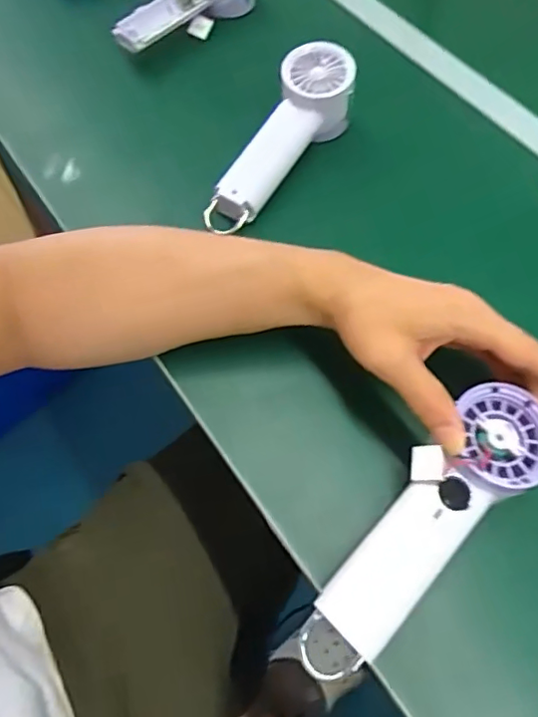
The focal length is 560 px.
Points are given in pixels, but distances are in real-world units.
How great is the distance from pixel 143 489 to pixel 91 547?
69 millimetres

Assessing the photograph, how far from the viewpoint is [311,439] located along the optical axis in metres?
0.447

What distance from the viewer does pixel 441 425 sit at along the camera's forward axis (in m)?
0.327

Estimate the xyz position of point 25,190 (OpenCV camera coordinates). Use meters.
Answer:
(-0.251, -0.175, 0.562)

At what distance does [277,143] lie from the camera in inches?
17.66

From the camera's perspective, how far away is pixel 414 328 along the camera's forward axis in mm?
329

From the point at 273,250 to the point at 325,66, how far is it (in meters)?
0.212

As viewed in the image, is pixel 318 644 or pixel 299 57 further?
pixel 318 644

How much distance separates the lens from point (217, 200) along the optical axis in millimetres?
451

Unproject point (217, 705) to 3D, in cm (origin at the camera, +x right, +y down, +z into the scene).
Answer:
(-4.4, 29.8, 52.3)

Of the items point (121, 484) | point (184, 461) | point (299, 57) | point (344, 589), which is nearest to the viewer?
point (344, 589)

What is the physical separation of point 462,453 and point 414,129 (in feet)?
1.067

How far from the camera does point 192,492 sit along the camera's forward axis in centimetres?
77.9

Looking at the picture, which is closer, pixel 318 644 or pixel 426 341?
pixel 426 341

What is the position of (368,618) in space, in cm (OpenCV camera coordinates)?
(5.4, 13.8, 31.6)

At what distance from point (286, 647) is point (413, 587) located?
0.761 metres

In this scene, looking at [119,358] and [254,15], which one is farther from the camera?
[254,15]

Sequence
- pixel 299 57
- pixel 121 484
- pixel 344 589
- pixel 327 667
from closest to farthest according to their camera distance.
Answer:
pixel 344 589
pixel 299 57
pixel 121 484
pixel 327 667

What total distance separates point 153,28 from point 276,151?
21.8 cm

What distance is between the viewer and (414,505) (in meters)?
0.336

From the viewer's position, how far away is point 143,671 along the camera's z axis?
0.534m

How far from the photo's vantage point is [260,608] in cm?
78.2

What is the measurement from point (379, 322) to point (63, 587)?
0.409m
